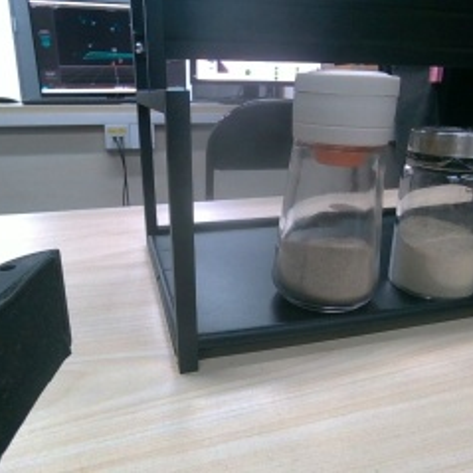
the tall jar, width
I need it in metres. Digits only. 0.070
How long would the tall jar be if I held it up to a ruler? I need it in metres. Digits only. 0.169
So how far away from us is the tall jar in this picture? I need it in metres. Digits only. 0.306
